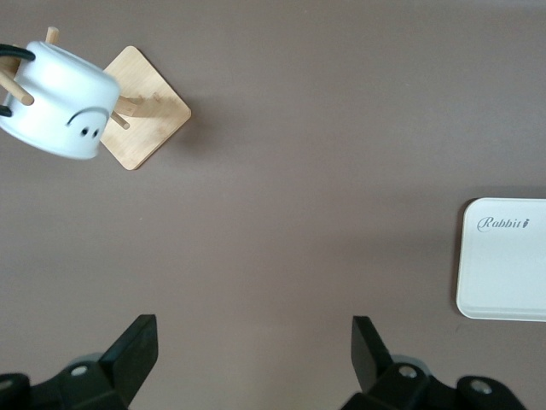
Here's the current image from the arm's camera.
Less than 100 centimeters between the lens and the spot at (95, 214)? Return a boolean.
True
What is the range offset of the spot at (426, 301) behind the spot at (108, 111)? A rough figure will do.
Approx. 25 centimeters.
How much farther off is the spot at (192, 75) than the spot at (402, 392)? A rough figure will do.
Approx. 49 centimeters.
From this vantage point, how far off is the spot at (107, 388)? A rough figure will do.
Approx. 9 centimeters.
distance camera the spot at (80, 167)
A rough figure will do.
Approx. 61 centimeters.
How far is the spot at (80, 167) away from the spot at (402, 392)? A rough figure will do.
Approx. 67 centimeters.
